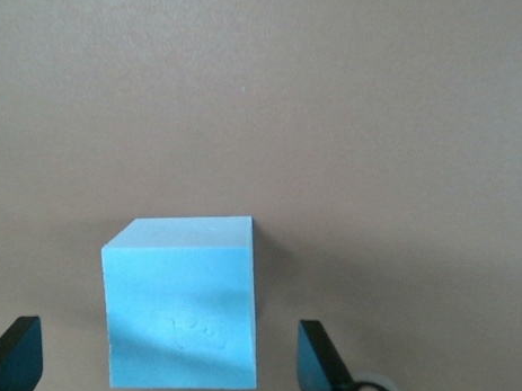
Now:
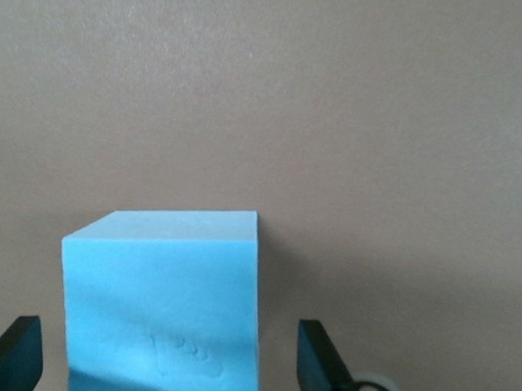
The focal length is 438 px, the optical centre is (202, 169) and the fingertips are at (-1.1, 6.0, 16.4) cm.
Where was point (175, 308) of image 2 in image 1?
[189, 298]
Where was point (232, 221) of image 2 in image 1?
[232, 227]
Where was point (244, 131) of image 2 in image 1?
[243, 137]
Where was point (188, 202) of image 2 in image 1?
[195, 205]
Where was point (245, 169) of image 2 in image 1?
[243, 175]
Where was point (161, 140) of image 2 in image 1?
[170, 149]
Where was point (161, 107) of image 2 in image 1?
[168, 116]
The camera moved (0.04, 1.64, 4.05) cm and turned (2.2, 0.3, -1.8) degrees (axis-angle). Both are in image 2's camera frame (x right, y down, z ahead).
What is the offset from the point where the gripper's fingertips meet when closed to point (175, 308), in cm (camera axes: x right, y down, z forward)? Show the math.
In image 1: (189, 298)
Lens distortion: small
Corrected for the turn = (189, 298) rotated by (-2.2, -0.3, 1.8) degrees = (182, 316)
Parallax in y = 316 - 308 = 8 px, too small to triangulate
Depth: about 12.3 cm
Right of the camera = (x - centre x) * depth / focal length = (175 - 202) * 12.3 / 438 = -0.8 cm
Down from the camera = (y - centre y) * depth / focal length = (308 - 169) * 12.3 / 438 = 3.9 cm
Offset = (right, down, depth) - fingertips = (-0.8, 3.9, 12.3) - (-1.1, 6.0, 16.4) = (0.3, -2.1, -4.1) cm
Between the fingers? no
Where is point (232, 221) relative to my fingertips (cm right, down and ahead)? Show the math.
In image 1: (232, 227)
Lens distortion: small
Corrected for the turn = (232, 227) rotated by (-2.2, -0.3, 1.8) degrees = (228, 245)
Parallax in y = 245 - 221 = 24 px
Pixels from centre = 245 - 169 = 76 px
Depth = (focal length * move down - pixels from centre * move ahead) / parallax = (438 * 1.64 - 76 * 4.05) / 24 = (718.32 - 307.8) / 24 = 410.52 / 24 = 17.1 cm
Right of the camera = (x - centre x) * depth / focal length = (232 - 202) * 17.1 / 438 = 1.2 cm
Down from the camera = (y - centre y) * depth / focal length = (221 - 169) * 17.1 / 438 = 2.0 cm
Offset = (right, down, depth) - fingertips = (1.2, 2.0, 17.1) - (-1.1, 6.0, 16.4) = (2.3, -4.0, 0.7) cm
Between the fingers? no
